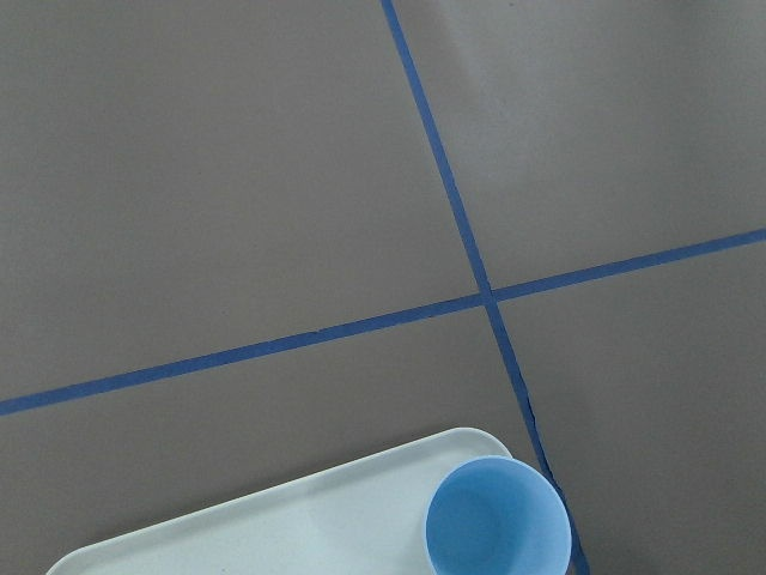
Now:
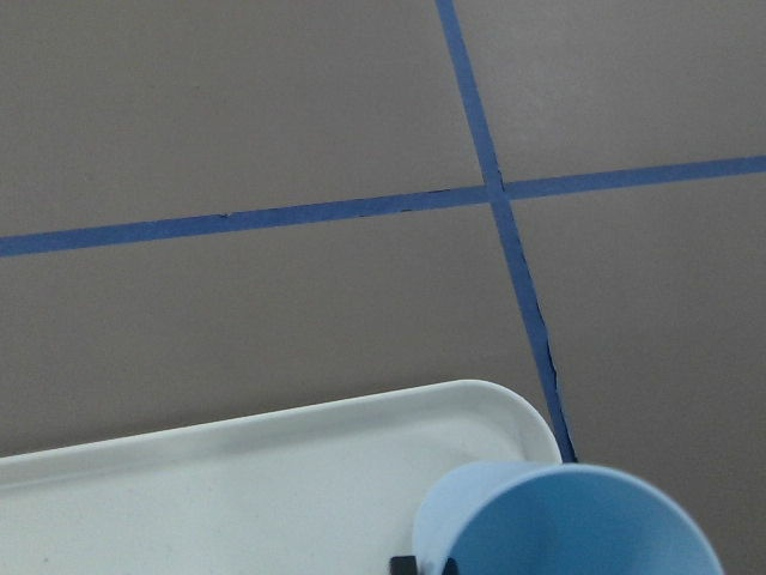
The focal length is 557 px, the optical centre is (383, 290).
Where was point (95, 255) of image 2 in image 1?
[237, 367]
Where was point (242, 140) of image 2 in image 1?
[318, 278]
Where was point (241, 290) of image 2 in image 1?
[331, 381]
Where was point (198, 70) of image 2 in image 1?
[282, 229]
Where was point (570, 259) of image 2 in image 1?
[539, 339]
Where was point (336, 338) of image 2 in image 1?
[395, 407]
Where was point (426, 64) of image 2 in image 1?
[433, 208]
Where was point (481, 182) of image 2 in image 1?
[477, 291]
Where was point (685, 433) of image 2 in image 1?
[619, 449]
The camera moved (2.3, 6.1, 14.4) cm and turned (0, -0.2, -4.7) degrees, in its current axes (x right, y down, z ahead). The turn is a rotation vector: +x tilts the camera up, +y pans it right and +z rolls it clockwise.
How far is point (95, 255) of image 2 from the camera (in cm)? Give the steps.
Match in image 1: (237, 367)
Lens distortion: small
Corrected for the turn = (237, 367) rotated by (0, 0.2, 4.7) degrees = (233, 355)
Parallax in x = 233 - 95 = 138 px
Pixels from centre = 233 - 383 = -150 px
Depth = (focal length * move right - pixels from centre * move ahead) / parallax = (557 * 2.3 - (-150) * 14.4) / 138 = (1281.1 - (-2160)) / 138 = 3441.1 / 138 = 24.9 cm
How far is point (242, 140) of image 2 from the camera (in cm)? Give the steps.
Match in image 1: (318, 278)
Lens distortion: small
Corrected for the turn = (318, 278) rotated by (0, 0.2, 4.7) degrees = (321, 273)
Parallax in y = 273 - 140 = 133 px
Pixels from centre = 273 - 290 = -17 px
Depth = (focal length * move down - pixels from centre * move ahead) / parallax = (557 * 6.1 - (-17) * 14.4) / 133 = (3397.7 - (-244.8)) / 133 = 3642.5 / 133 = 27.4 cm
